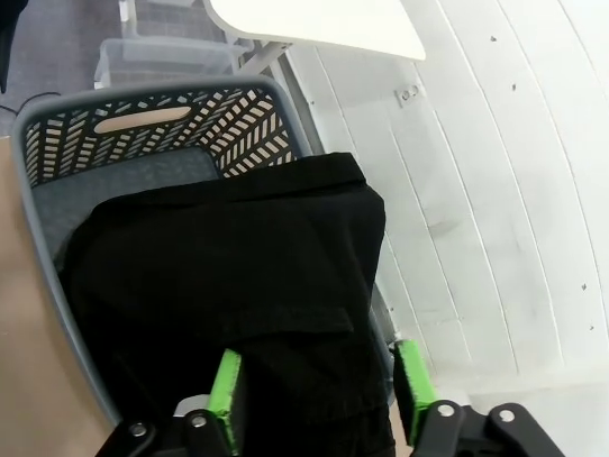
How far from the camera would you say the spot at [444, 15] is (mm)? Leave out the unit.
1254
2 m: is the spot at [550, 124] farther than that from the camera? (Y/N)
N
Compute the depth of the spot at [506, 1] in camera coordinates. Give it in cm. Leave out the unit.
109.1
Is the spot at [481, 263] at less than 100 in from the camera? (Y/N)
Y
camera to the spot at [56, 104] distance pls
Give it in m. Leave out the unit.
0.209
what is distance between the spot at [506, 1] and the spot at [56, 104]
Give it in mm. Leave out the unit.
1387
